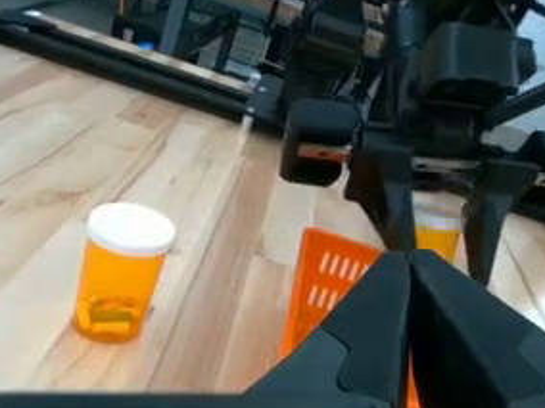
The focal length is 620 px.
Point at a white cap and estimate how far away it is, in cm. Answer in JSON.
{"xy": [133, 230], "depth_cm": 32.3}
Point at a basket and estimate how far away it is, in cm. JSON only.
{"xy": [338, 259], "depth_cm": 42.3}
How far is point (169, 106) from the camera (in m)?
0.729
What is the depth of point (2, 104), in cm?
58.5
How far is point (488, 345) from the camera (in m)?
0.069
